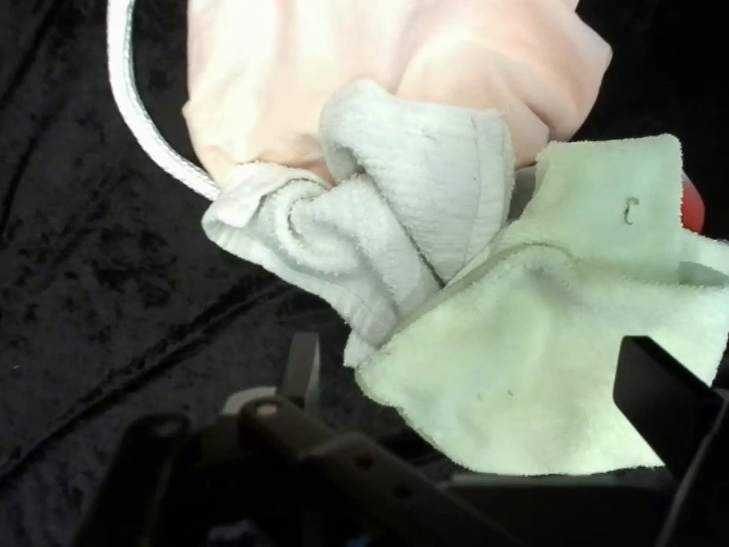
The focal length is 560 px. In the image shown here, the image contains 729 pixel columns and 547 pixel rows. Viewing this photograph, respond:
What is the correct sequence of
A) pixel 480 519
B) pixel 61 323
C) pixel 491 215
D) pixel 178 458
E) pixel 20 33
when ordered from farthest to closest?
pixel 61 323
pixel 20 33
pixel 491 215
pixel 178 458
pixel 480 519

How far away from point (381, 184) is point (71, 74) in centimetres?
21.9

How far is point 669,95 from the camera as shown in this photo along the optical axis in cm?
34.0

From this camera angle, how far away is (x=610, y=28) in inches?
13.06

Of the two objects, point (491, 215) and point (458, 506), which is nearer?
point (458, 506)

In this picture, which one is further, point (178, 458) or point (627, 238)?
point (627, 238)

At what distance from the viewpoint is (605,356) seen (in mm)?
235

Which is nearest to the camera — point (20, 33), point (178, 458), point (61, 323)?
point (178, 458)

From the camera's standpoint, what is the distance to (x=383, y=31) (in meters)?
0.27

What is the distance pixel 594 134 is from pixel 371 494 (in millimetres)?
321

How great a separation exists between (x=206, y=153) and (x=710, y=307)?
0.804 ft

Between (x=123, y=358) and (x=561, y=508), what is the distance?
13.86 inches

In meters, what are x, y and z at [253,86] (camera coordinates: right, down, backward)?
(-0.057, -0.096, -0.285)

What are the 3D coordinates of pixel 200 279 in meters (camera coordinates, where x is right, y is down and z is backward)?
(-0.109, 0.004, -0.369)

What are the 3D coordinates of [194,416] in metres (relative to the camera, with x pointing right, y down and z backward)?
(-0.119, 0.100, -0.390)

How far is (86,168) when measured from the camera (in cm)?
35.5

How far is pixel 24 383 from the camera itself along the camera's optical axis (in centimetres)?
38.5

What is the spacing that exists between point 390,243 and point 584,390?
0.11 meters

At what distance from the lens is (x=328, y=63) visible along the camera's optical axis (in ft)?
0.92

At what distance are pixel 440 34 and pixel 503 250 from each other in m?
0.12

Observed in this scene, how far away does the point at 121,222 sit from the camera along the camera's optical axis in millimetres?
362

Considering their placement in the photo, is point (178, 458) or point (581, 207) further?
point (581, 207)

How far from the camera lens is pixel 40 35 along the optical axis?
338 mm
